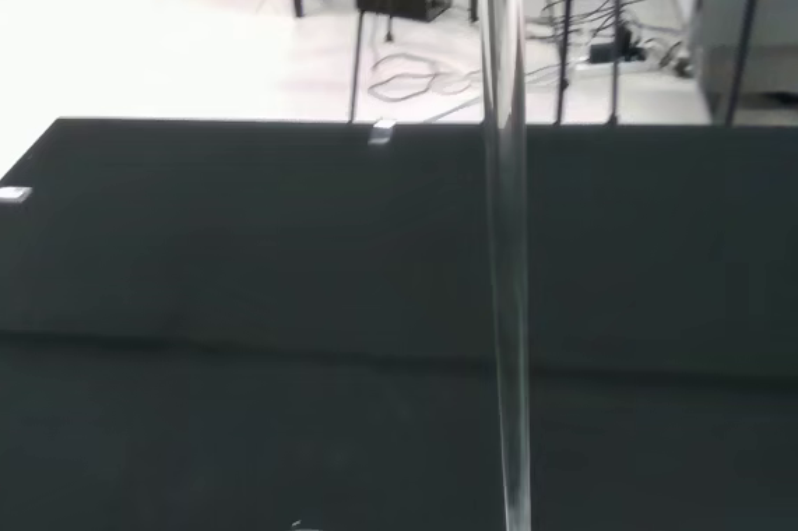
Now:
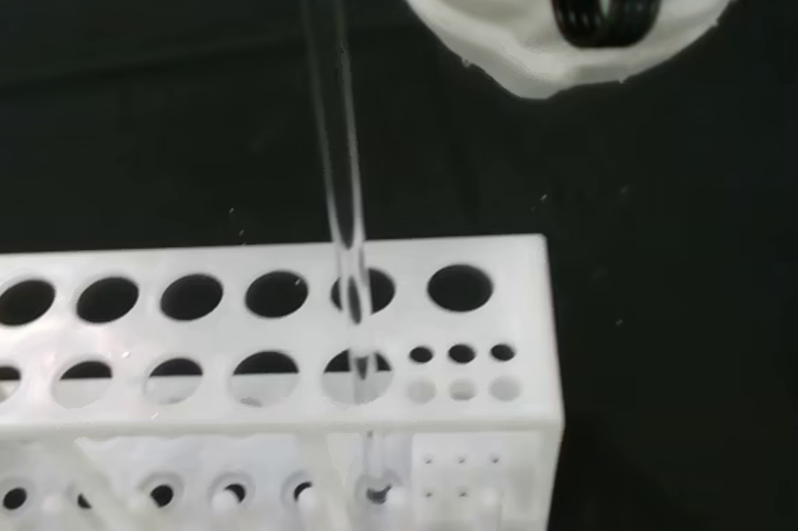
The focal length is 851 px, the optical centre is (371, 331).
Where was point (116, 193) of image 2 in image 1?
[552, 489]
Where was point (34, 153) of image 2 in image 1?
[475, 431]
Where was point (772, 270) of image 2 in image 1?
out of view
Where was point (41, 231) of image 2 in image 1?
[486, 510]
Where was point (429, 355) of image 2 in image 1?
out of view
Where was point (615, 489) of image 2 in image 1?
out of view
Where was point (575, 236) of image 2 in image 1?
out of view
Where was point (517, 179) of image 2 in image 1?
out of view
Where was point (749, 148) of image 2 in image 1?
out of view
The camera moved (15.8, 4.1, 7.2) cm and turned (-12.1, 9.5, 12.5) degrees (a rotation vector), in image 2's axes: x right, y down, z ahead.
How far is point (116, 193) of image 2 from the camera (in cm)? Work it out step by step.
In image 1: (552, 489)
Lens distortion: small
Corrected for the turn = (552, 489) rotated by (12.1, -9.5, -12.5) degrees = (417, 281)
Disparity in x = 417 - 116 = 301 px
Pixels from centre = 417 - 371 = 46 px
Depth = (focal length * move right - pixels from centre * move ahead) / disparity = (851 * 15.8 - 46 * 7.2) / 301 = (13445.8 - 331.2) / 301 = 13114.6 / 301 = 43.6 cm
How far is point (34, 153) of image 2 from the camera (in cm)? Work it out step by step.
In image 1: (475, 431)
Lens distortion: small
Corrected for the turn = (475, 431) rotated by (12.1, -9.5, -12.5) degrees = (333, 242)
Disparity in x = 333 - 34 = 299 px
Pixels from centre = 333 - 371 = -38 px
Depth = (focal length * move right - pixels from centre * move ahead) / disparity = (851 * 15.8 - (-38) * 7.2) / 299 = (13445.8 - (-273.6)) / 299 = 13719.4 / 299 = 45.9 cm
